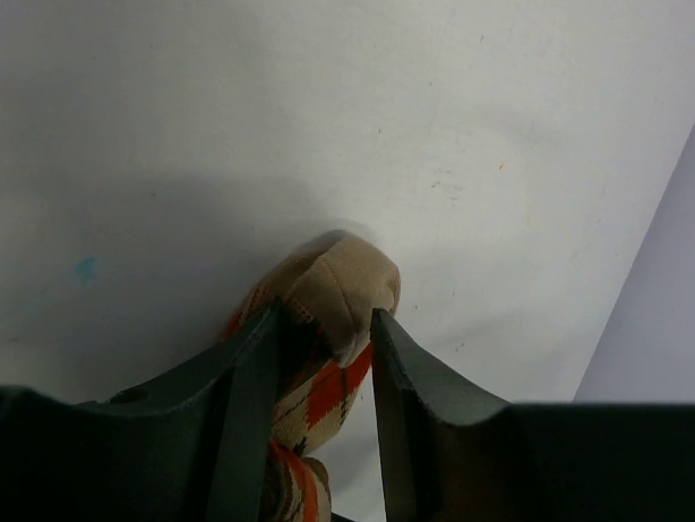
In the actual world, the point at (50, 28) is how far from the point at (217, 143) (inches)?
1.7
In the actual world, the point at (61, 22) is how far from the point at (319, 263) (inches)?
3.7
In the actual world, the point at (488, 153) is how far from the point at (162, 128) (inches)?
6.6
